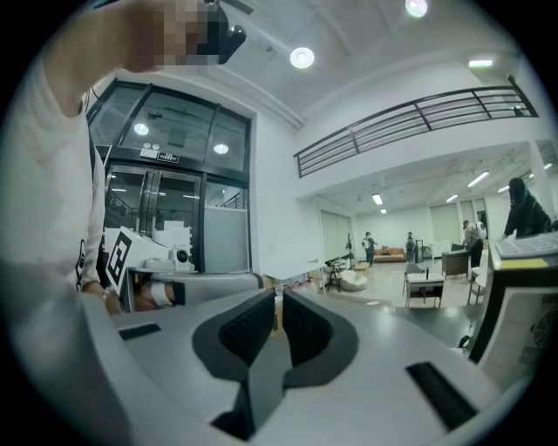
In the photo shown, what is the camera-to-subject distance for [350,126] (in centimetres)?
240.1

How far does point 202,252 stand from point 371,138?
390.6cm

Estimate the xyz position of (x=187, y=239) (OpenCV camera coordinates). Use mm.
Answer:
(-1503, 260, 1815)

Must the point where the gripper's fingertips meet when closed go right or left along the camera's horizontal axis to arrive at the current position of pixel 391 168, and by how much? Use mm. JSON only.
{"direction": "right", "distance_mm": 1944}

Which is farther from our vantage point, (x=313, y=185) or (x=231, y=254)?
(x=313, y=185)

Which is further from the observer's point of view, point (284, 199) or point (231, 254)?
point (284, 199)

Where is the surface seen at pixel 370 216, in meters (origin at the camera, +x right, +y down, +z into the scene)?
(4.794, -0.391, 6.265)

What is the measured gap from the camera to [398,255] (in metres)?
5.14

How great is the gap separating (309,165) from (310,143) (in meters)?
0.70

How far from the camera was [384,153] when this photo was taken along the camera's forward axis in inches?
72.37

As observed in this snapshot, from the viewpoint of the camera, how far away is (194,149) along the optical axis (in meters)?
2.02

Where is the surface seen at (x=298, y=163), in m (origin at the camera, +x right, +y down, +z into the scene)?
(0.486, -1.695, 3.452)

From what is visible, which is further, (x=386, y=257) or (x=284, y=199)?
(x=386, y=257)

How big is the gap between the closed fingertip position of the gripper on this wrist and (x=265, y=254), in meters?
2.48

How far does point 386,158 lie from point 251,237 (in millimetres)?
2966

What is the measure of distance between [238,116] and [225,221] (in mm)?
2844

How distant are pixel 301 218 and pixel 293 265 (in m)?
1.28

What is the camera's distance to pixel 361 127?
2245 millimetres

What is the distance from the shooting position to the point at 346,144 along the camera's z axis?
98.98 inches

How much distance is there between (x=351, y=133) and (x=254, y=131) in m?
2.31

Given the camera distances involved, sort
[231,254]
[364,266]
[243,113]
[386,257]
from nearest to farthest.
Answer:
[231,254], [243,113], [364,266], [386,257]

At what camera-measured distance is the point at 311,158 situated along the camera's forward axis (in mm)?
3180

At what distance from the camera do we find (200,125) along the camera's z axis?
2.11m

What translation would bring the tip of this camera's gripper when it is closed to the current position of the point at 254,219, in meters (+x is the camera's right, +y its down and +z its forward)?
(-0.528, -0.127, 2.437)

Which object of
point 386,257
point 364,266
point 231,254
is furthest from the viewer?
point 386,257

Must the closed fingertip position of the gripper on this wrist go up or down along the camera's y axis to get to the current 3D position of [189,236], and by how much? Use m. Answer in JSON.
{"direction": "down", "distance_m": 0.154}

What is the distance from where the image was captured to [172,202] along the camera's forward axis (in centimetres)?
171.0
